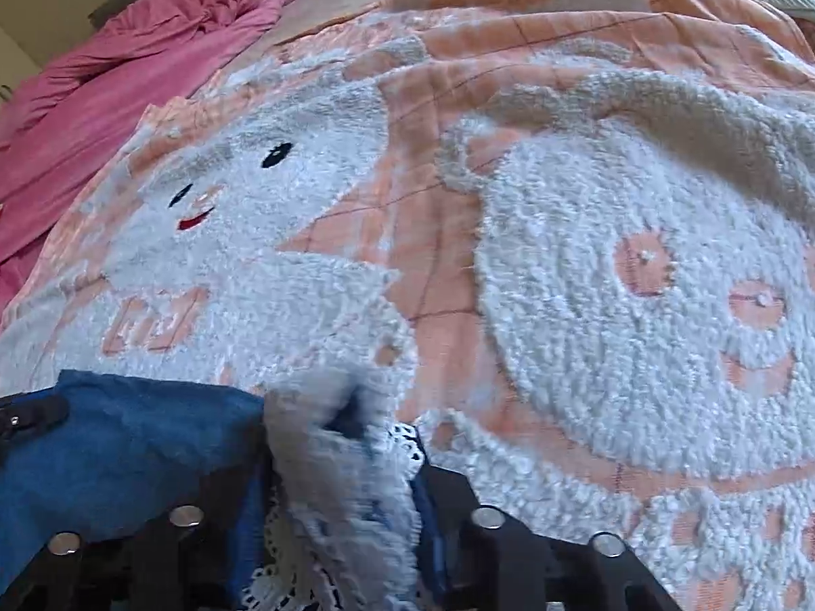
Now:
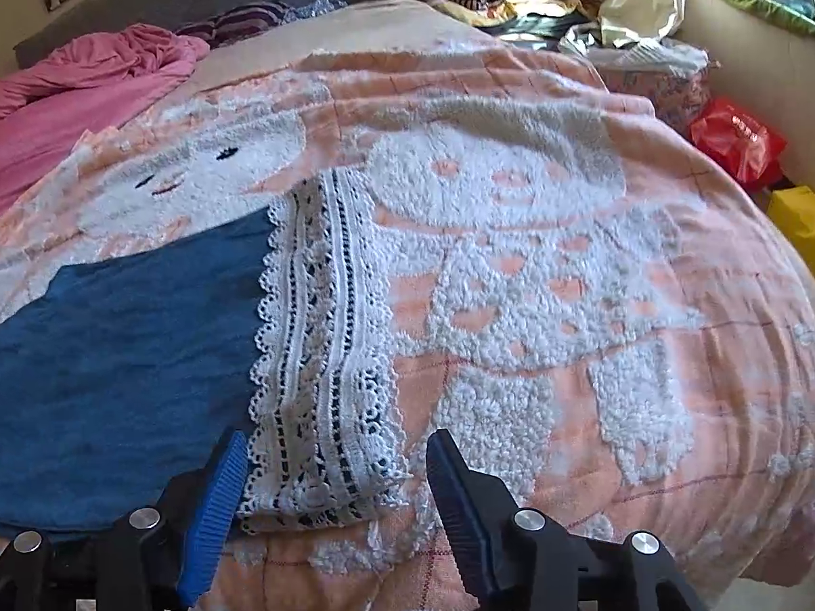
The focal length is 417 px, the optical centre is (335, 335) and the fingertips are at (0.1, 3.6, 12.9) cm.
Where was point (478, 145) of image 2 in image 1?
[698, 194]
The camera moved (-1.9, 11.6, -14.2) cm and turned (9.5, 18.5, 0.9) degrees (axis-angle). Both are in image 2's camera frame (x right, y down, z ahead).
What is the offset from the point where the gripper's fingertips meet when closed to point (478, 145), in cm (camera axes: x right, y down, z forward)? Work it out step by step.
Match in image 1: (698, 194)
Lens distortion: large, but it mostly cancels out here
Corrected for the turn = (698, 194) rotated by (-9.5, -18.5, -0.9) degrees = (499, 283)
Parallax in y = 283 - 145 = 138 px
Pixels from centre = 283 - 335 = -52 px
Depth = (focal length * move down - pixels from centre * move ahead) / parallax = (417 * 11.6 - (-52) * (-14.2)) / 138 = (4837.2 - 738.4) / 138 = 4098.8 / 138 = 29.7 cm
Right of the camera: about 11.6 cm
Down from the camera: about -15.4 cm
From the fingertips = (right, down, depth) - fingertips = (11.6, -15.4, 29.7) - (0.1, 3.6, 12.9) = (11.5, -19.0, 16.8) cm
Would closing now pinch that exact spot? no
